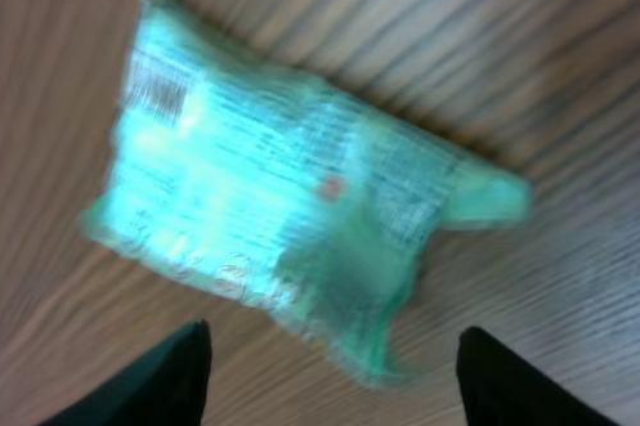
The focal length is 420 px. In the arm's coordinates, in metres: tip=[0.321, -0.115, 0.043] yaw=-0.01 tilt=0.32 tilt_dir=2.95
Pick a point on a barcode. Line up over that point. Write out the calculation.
Barcode: pixel (156, 79)
Spot straight below the gripper: (370, 271)
Offset right in the image ~ -0.067 m
Offset up in the image ~ 0.053 m
Image right, in the arm's axes = (cos(yaw), sin(yaw)) = (cos(-0.01), sin(-0.01)) = (1.000, -0.010)
Image up, in the arm's axes = (-sin(yaw), cos(yaw)) = (0.010, 1.000)
Move = offset right * image right + offset up * image up = -0.067 * (1.000, -0.010) + 0.053 * (0.010, 1.000) = (-0.066, 0.054) m
Target = tip + move = (0.321, -0.115) + (-0.066, 0.054) = (0.255, -0.061) m
Distance to move = sqrt((-0.066)**2 + 0.054**2) = 0.085 m
Already lined up (within 0.02 m)? 0.085 >= 0.02, so no
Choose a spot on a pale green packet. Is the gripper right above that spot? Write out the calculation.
Pale green packet: pixel (282, 193)
Spot straight below the gripper: (370, 271)
Offset right in the image ~ -0.026 m
Offset up in the image ~ 0.022 m
Image right, in the arm's axes = (cos(yaw), sin(yaw)) = (cos(-0.01), sin(-0.01)) = (1.000, -0.010)
Image up, in the arm's axes = (-sin(yaw), cos(yaw)) = (0.010, 1.000)
Move = offset right * image right + offset up * image up = -0.026 * (1.000, -0.010) + 0.022 * (0.010, 1.000) = (-0.026, 0.022) m
Target = tip + move = (0.321, -0.115) + (-0.026, 0.022) = (0.295, -0.093) m
Distance to move = sqrt((-0.026)**2 + 0.022**2) = 0.034 m
Lined up (within 0.02 m)? 0.034 >= 0.02, so no
